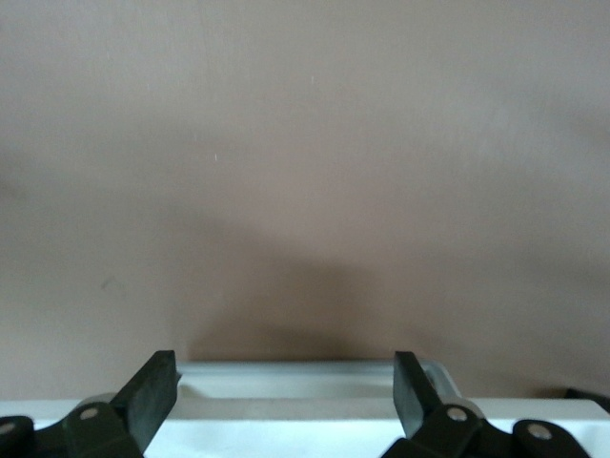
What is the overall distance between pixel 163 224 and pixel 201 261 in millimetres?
51

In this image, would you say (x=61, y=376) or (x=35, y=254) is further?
(x=61, y=376)

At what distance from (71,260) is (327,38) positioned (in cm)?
32.7

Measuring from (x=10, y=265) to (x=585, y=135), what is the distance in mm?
562

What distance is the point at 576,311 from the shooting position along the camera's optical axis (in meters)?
0.356

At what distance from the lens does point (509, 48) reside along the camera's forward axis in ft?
0.990

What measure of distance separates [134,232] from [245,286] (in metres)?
0.121

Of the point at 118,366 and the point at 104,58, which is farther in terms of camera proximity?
the point at 118,366

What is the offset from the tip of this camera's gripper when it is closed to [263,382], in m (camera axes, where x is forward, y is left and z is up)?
(0.207, 0.034, -0.088)

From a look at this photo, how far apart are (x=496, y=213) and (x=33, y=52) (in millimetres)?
438

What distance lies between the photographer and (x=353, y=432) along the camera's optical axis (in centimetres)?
20.6

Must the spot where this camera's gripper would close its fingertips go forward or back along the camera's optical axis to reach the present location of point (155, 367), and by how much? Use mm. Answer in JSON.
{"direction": "back", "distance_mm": 30}

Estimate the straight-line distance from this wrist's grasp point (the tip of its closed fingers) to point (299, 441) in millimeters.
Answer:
69

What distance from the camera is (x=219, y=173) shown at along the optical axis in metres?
0.341

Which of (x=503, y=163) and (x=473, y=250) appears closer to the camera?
(x=503, y=163)

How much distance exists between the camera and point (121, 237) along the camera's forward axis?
1.190ft

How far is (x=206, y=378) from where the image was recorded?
373 mm

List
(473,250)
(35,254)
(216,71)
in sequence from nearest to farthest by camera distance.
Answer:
(216,71) < (473,250) < (35,254)

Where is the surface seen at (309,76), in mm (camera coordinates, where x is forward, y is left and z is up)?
(316, -1, 134)

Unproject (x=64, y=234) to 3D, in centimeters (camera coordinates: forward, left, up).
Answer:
(36.5, 24.3, -0.1)

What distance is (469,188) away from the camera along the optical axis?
33.2 centimetres

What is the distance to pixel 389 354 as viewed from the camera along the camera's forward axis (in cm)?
38.0

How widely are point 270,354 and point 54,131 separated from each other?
0.983 ft

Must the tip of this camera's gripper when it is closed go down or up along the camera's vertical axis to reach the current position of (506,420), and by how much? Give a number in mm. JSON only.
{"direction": "down", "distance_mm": 34}

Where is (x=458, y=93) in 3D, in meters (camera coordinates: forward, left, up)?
(0.313, -0.129, 0.118)

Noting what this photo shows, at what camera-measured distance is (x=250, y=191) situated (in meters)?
0.344

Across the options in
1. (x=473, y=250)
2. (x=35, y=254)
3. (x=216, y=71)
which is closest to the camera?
(x=216, y=71)
